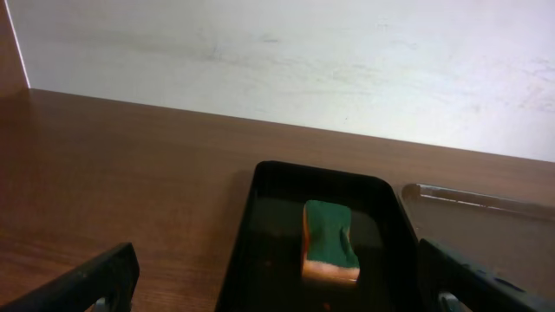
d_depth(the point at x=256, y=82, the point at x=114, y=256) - 521mm.
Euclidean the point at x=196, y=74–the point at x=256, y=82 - 130mm.
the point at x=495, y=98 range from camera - 586mm.
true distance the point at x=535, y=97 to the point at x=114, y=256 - 781mm.
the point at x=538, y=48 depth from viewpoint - 537mm.
